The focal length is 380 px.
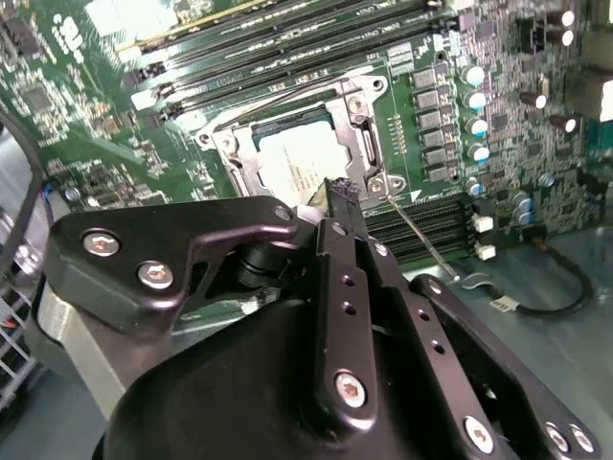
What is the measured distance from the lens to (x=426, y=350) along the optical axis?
8.1 cm

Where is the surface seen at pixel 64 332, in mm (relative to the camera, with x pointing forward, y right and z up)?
(72, -46, -20)

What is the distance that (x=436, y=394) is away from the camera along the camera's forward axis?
0.233ft

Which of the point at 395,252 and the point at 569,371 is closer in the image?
the point at 569,371

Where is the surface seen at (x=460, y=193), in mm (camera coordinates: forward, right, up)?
(217, 89, 20)

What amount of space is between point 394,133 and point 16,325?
0.859ft

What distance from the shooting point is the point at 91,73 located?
0.612 ft

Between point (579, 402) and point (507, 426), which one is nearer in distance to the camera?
point (507, 426)

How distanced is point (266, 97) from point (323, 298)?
0.136 m

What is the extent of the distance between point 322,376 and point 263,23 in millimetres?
162

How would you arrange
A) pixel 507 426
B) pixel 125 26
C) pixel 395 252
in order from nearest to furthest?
pixel 507 426
pixel 125 26
pixel 395 252

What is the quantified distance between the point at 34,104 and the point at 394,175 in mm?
193

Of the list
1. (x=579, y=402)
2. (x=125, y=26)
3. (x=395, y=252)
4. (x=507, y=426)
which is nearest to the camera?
(x=507, y=426)

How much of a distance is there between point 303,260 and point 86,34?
0.158 meters

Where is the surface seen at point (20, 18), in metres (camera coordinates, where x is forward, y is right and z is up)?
(0.174, -0.132, 0.097)

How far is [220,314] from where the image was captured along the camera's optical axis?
0.266 m

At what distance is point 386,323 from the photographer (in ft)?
0.325

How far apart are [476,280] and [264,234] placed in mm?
166

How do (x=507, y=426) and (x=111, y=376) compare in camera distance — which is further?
(x=507, y=426)

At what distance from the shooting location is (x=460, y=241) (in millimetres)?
231

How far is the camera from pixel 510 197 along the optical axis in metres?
0.219

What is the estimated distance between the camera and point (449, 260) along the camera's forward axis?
0.790 ft

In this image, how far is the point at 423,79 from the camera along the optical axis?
181mm
